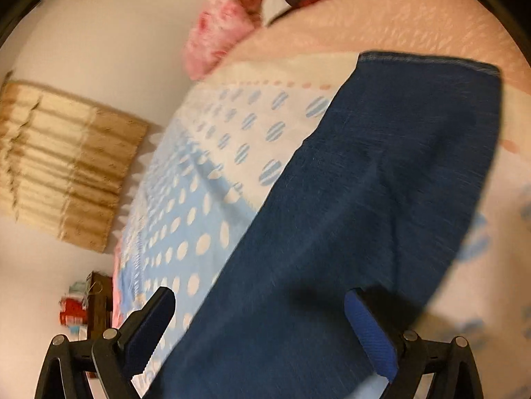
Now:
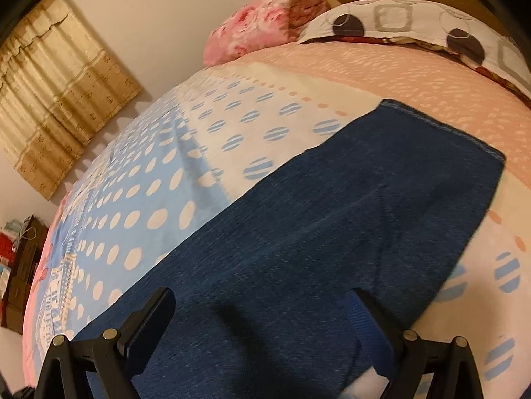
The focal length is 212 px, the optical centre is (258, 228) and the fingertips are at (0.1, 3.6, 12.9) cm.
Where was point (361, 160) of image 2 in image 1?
[356, 131]
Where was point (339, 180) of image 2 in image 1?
[340, 160]
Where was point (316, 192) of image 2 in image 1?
[323, 180]
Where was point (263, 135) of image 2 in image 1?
[264, 137]
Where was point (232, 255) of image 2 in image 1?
[269, 261]
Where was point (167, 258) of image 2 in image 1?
[220, 277]
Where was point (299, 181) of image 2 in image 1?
[306, 174]
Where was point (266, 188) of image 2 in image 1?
[281, 189]
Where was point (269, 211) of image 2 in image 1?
[289, 211]
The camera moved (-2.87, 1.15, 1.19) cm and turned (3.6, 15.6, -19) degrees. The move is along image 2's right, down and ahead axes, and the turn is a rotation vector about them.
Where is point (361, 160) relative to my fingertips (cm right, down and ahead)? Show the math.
In image 1: (356, 131)
Lens distortion: too large to triangulate
Estimated depth ≈ 15.2 cm
Right of the camera ≈ 8.5 cm
Down from the camera ≈ -5.6 cm
From the fingertips = (right, down, depth) - fingertips = (8.5, -5.6, 15.2) - (0.1, 3.6, 12.9) = (8.4, -9.2, 2.3) cm
Between the fingers? no
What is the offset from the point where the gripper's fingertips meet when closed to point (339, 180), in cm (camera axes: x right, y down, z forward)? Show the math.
In image 1: (340, 160)
Lens distortion: small
Without the rotation = (340, 160) rotated by (-3.6, -15.6, 19) degrees = (293, 197)
Shift in x = 293 - 339 = -46 px
Pixels from centre = 293 - 258 = 35 px
Depth = (focal length * move right - pixels from centre * move ahead) / shift = (212 * (-2.87) - 35 * 1.19) / (-46) = (-608.44 - 41.65) / (-46) = -650.09 / (-46) = 14.1 cm
Right of the camera ≈ 5.8 cm
Down from the camera ≈ -3.5 cm
From the fingertips = (right, down, depth) - fingertips = (5.8, -3.5, 14.1) - (0.1, 3.6, 12.9) = (5.7, -7.1, 1.2) cm
Between the fingers? no
